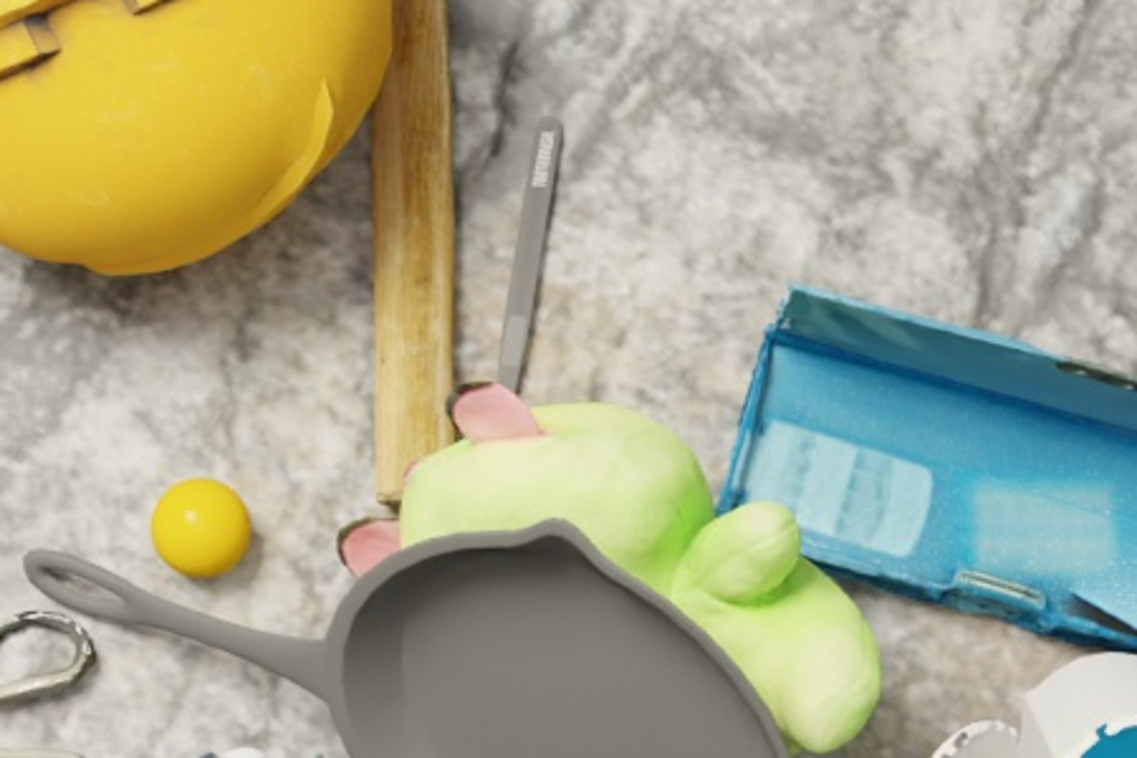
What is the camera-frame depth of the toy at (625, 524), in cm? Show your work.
Opposite edges: (418, 461), (877, 706)
Physical size across the line of sight ~ 19.8 cm
Apparent size = sqrt((877 - 418)**2 + (706 - 461)**2) = 520 px
Focal length ~ 2320 px
Depth = focal length * physical size / apparent size = 2320 * 19.8 / 520 = 88.3 cm
